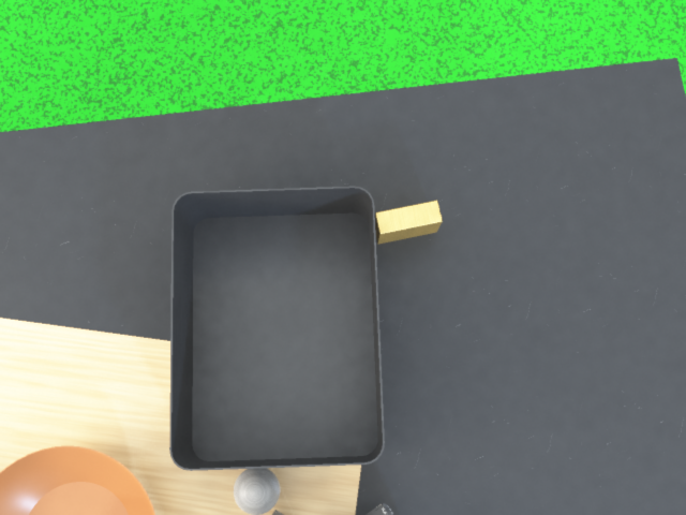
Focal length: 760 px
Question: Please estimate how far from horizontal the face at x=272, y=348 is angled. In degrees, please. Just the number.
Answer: 0

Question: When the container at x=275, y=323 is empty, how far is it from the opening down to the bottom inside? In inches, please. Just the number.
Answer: 4.7

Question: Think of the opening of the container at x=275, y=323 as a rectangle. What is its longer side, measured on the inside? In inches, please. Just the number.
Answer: 12.5

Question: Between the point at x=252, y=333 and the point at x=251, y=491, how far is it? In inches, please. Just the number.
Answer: 7.9

